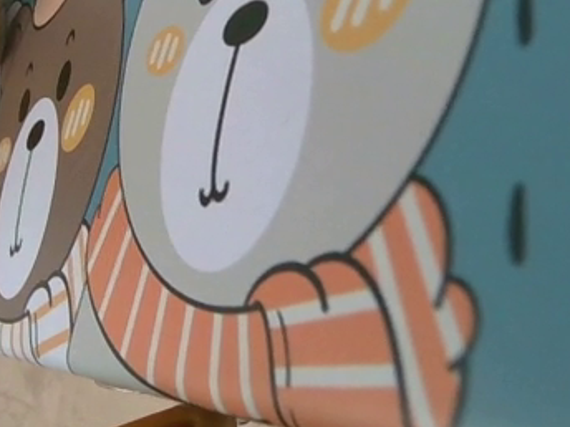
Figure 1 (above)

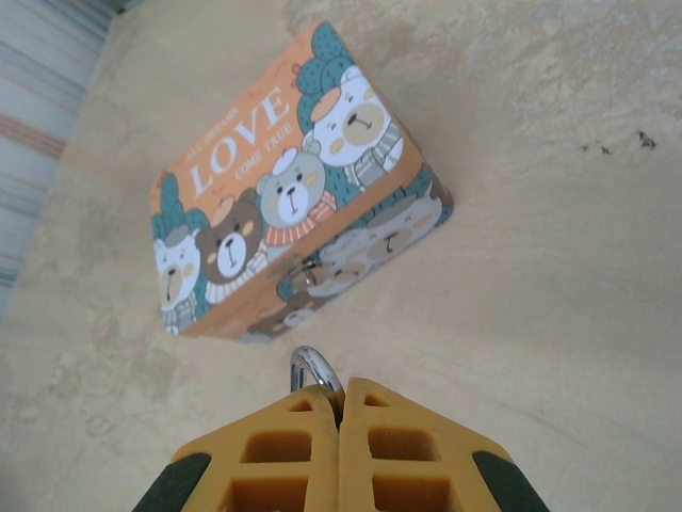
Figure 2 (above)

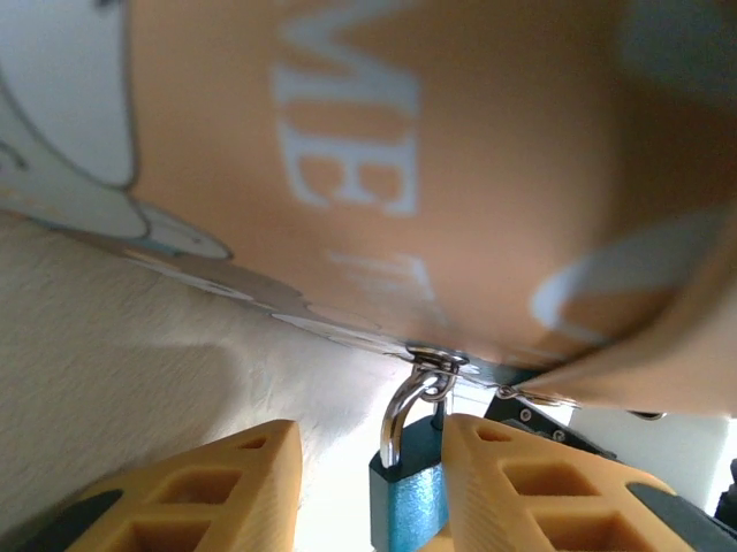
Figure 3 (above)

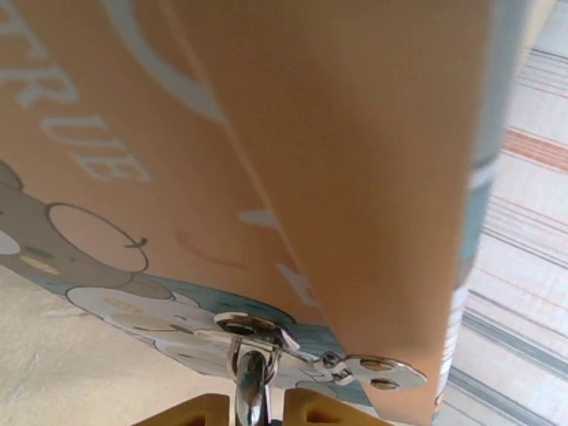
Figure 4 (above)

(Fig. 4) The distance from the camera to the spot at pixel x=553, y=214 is 66.5 cm.
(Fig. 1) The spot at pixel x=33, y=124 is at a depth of 8.9 cm.
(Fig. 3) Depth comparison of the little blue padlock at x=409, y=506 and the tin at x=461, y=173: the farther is the little blue padlock.
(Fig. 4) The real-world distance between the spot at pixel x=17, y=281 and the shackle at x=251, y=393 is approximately 10.5 cm.
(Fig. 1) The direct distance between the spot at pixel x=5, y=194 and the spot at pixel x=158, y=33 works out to 4.4 cm.
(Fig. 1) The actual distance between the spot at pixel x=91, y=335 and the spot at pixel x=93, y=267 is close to 0.7 cm.
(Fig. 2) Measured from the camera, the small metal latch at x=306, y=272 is 23.4 cm away.
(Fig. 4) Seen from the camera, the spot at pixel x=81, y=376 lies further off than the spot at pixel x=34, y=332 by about 3.0 cm.
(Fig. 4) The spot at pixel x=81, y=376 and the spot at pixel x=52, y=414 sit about 1.7 cm from each other.
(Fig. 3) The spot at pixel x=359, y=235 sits 4.2 cm from the camera.
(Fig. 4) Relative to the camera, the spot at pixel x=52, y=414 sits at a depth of 19.1 cm.
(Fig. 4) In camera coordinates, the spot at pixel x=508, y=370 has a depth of 65.3 cm.
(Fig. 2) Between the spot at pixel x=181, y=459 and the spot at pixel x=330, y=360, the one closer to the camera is the spot at pixel x=181, y=459.
